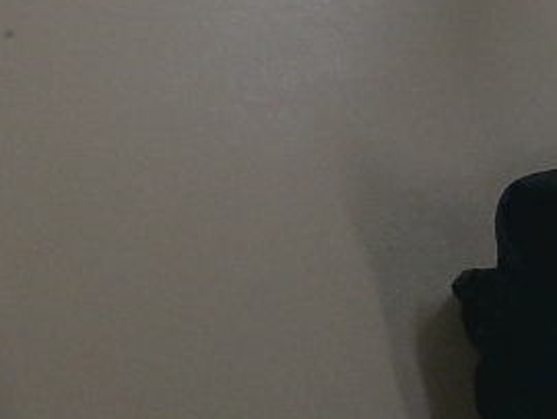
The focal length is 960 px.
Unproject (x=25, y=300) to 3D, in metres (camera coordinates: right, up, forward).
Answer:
(-0.081, -0.029, 0.309)

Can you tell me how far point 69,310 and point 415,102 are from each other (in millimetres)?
151

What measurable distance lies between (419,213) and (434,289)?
29mm

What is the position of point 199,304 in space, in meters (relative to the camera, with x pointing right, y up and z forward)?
(-0.026, -0.031, 0.319)

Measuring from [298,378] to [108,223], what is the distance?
81mm

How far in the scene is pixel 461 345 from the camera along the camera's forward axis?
1.080ft

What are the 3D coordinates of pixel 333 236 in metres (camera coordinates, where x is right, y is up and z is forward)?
(0.019, -0.009, 0.337)

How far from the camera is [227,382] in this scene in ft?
1.014

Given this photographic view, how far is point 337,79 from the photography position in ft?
1.198

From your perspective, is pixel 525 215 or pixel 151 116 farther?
pixel 151 116

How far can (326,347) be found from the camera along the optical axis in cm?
32.0

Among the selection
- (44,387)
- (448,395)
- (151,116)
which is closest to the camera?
(44,387)

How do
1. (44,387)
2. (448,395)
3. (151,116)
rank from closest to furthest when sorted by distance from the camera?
(44,387)
(448,395)
(151,116)

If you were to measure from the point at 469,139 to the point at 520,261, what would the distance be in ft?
0.200

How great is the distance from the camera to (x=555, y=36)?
392 millimetres

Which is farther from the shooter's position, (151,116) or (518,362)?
(151,116)

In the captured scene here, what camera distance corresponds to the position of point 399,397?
0.317 meters

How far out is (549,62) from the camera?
1.266 ft

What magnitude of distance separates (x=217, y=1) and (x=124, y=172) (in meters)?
0.083

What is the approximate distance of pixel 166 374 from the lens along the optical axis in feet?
1.007

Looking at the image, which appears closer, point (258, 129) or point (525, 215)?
point (525, 215)

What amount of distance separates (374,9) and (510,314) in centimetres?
13.5

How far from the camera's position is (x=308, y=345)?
0.319 metres
